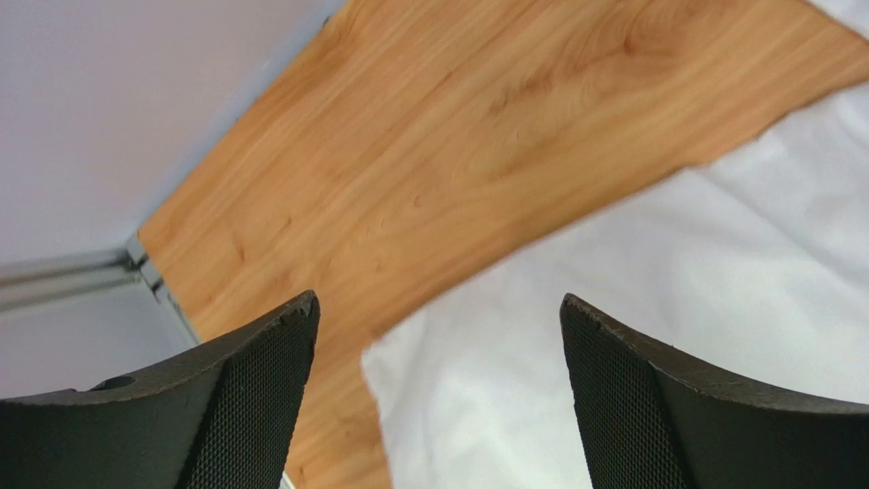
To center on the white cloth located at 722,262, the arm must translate right.
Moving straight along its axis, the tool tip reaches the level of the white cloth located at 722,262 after three inches.
